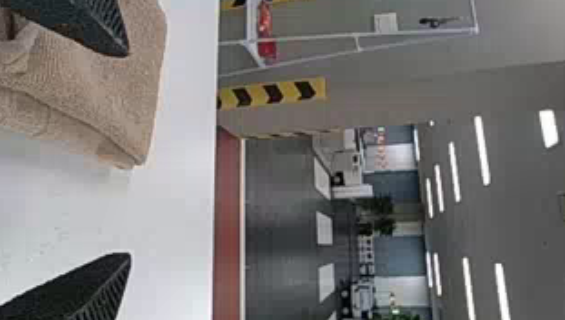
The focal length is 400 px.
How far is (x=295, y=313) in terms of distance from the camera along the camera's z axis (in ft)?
15.503

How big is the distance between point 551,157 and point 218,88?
3.285m

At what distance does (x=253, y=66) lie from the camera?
227.8 centimetres

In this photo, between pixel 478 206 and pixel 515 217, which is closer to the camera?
pixel 515 217

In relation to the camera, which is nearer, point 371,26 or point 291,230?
point 371,26

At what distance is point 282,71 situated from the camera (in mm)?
2266

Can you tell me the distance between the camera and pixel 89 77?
0.307 metres

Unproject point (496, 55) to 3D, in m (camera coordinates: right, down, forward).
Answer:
(1.103, -0.538, 1.997)

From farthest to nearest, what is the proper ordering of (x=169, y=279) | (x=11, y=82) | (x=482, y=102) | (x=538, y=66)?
1. (x=482, y=102)
2. (x=538, y=66)
3. (x=169, y=279)
4. (x=11, y=82)

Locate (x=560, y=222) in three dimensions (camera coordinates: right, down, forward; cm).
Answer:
(262.4, 59.1, 367.8)

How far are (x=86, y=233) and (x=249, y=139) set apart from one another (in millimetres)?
3219

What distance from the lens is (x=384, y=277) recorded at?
44.380 feet

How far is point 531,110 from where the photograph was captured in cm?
256.7

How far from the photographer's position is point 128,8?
357 millimetres

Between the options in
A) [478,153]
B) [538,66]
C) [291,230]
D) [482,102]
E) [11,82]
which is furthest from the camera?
[478,153]

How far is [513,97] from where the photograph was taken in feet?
7.724

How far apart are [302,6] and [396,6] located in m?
0.550

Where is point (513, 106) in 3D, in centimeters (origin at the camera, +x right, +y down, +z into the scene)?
(147.6, -34.3, 248.8)

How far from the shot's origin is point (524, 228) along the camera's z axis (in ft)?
15.254

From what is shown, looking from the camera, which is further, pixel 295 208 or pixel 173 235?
pixel 295 208

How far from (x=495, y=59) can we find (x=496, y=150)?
3.962 metres

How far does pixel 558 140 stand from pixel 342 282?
6.485m

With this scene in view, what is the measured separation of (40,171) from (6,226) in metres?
0.048
